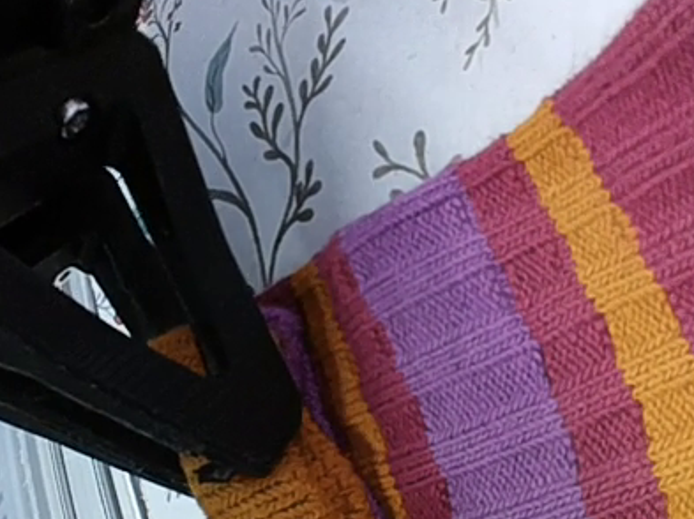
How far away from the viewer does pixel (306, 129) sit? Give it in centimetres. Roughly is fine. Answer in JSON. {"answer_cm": 13}
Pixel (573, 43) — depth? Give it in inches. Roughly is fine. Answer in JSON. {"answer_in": 4}
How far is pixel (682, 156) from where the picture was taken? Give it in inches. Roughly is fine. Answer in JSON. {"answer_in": 3}
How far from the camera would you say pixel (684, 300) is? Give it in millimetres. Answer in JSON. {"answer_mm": 66}
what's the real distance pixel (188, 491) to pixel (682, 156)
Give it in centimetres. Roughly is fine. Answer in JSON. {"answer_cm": 9}
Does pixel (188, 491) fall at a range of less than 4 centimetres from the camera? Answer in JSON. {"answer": false}
